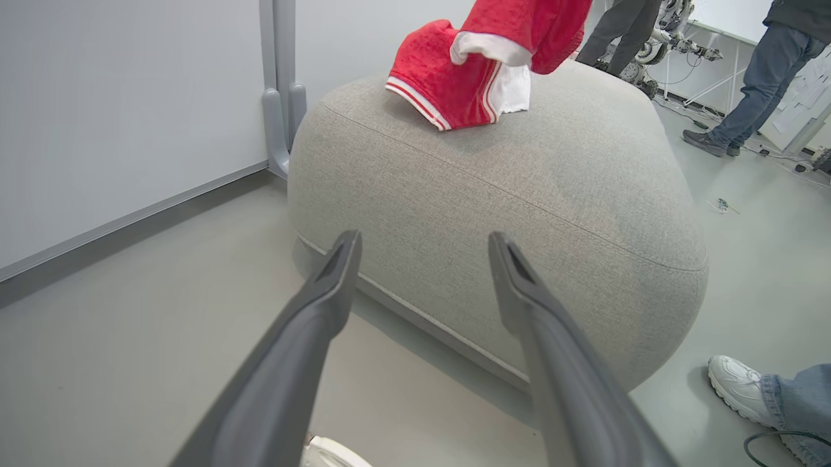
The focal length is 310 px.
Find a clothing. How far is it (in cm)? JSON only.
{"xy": [459, 75], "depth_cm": 35.3}
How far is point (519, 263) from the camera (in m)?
0.089
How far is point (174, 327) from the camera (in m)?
0.454
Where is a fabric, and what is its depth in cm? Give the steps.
Location: (563, 177)
Opposite edges: (329, 94), (700, 302)
Span in the image = sqrt((700 - 329)**2 + (302 - 94)**2) = 425 px
Actual span ~ 49.4 cm
Distance = focal length * actual span / span in the image = 310 * 49.4 / 425 = 36.0 cm
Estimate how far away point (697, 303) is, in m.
0.310
